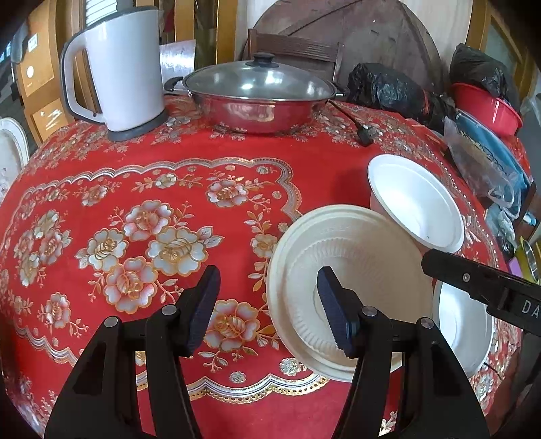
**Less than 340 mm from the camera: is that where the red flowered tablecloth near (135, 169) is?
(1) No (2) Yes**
(2)

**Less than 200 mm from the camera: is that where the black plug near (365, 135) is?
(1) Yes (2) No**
(2)

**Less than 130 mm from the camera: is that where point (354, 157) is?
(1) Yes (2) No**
(2)

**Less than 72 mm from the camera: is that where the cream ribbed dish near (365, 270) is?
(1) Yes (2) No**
(2)

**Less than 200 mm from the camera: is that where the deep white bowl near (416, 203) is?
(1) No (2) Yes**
(1)

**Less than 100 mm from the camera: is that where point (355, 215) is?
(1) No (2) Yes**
(1)

